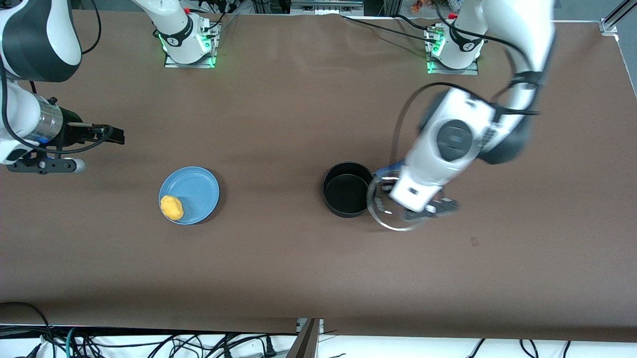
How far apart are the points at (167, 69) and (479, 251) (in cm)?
129.5
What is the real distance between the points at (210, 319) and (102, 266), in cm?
38.7
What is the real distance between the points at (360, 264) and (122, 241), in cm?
76.5
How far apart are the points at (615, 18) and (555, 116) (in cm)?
53.5
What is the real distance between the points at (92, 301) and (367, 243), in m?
0.859
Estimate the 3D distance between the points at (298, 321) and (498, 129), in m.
0.748
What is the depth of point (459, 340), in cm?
95.4
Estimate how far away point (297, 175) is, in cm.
111.7
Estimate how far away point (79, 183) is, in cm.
110.7
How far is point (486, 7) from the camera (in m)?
0.585
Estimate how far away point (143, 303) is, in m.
0.985
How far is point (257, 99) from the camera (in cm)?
121.1
